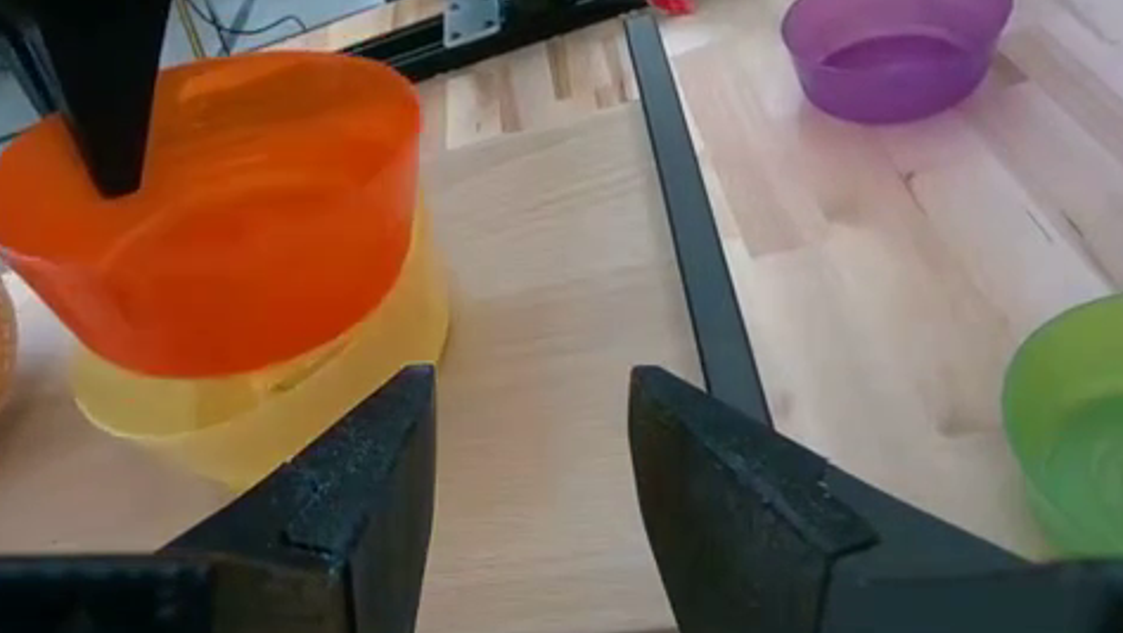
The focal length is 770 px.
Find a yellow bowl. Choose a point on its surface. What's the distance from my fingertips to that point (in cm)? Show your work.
Where the fingertips would meet: at (534, 399), depth ≈ 11.0 cm
Yellow bowl: at (268, 399), depth ≈ 19.8 cm
Ahead = object depth - fingertip depth = 19.8 - 11.0 = 8.8 cm
Right of the fingertips ≈ -6.0 cm
Down from the fingertips ≈ 1.6 cm
Straight-line distance = sqrt(ahead^2 + right^2 + down^2) = sqrt(8.8^2 + (-6.0)^2 + 1.6^2) = 10.8 cm
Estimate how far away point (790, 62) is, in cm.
52.1
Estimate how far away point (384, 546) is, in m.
0.071
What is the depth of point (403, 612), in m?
0.082
